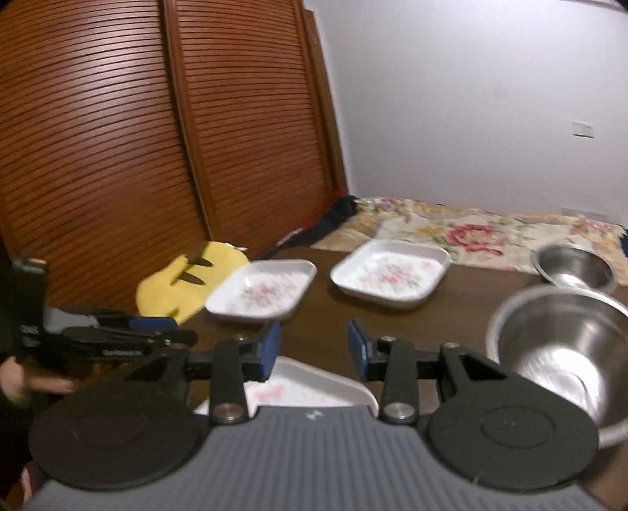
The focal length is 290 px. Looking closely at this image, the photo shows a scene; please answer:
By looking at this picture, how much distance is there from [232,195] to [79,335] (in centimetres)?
87.3

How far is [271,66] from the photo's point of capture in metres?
1.022

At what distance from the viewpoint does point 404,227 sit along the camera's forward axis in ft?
4.106

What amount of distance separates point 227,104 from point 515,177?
1.844m

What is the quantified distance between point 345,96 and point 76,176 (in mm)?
2088

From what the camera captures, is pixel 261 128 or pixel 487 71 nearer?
pixel 261 128

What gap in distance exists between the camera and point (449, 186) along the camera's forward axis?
1.950 m

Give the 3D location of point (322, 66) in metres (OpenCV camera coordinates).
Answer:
(0.052, -1.571, 2.011)

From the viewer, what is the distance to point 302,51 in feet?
3.724

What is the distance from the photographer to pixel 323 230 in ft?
4.071

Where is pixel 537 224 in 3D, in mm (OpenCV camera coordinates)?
(998, -149, 1015)

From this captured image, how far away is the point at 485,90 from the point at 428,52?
0.483 meters

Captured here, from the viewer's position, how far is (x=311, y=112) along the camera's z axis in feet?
4.139

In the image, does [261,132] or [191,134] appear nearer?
[191,134]

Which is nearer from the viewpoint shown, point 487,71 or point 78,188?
point 78,188

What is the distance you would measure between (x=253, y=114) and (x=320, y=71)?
0.502m

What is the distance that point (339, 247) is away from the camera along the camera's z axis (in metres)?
1.120

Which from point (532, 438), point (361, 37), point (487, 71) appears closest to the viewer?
point (532, 438)

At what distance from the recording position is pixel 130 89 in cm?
63.6

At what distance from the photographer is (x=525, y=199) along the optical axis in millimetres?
1620

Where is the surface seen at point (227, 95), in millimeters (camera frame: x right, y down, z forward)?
(-319, -582, 893)

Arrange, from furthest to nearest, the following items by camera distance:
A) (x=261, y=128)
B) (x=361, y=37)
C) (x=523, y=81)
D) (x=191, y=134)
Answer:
(x=361, y=37), (x=523, y=81), (x=261, y=128), (x=191, y=134)

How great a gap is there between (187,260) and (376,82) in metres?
1.932
